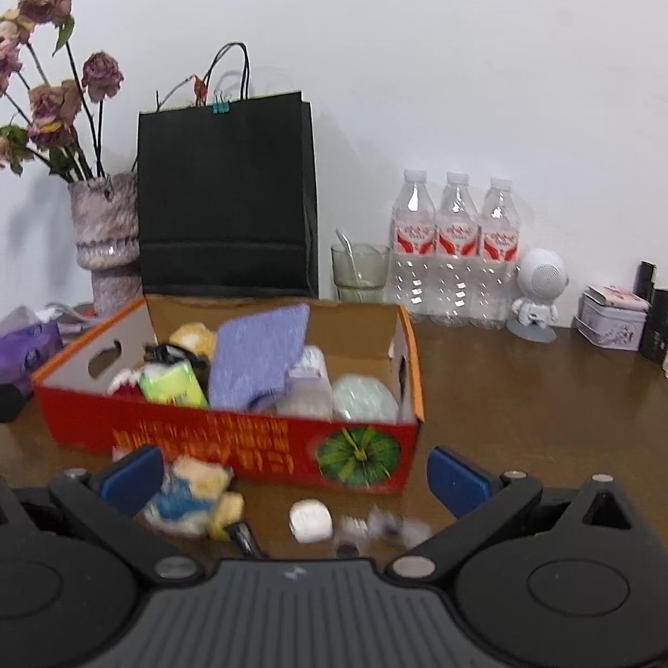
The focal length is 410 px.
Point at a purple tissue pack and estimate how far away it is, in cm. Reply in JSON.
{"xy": [6, 360], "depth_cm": 37.4}
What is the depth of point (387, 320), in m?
0.460
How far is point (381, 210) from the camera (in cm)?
57.8
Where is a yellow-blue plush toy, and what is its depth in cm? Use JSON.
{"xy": [195, 496], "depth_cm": 26.5}
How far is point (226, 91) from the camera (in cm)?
53.7
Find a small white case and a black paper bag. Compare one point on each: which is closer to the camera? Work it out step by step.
Small white case: pixel (309, 521), depth ≈ 25.7 cm
Black paper bag: pixel (225, 201), depth ≈ 51.0 cm
Depths: 25.7 < 51.0
Closer to the camera: small white case
